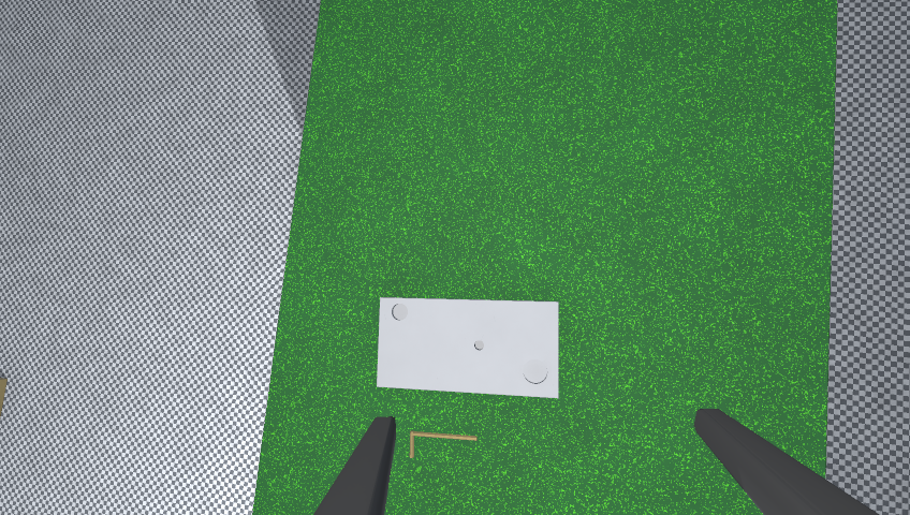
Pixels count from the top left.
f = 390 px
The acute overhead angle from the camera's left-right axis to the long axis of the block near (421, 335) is 1°.
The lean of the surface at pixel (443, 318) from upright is 90°.
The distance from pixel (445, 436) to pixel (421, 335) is 0.112 m.
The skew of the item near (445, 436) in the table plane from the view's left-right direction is 1°.
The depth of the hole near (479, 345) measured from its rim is 0.007 m.
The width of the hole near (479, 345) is 0.010 m.
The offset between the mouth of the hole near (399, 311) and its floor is 0.005 m.
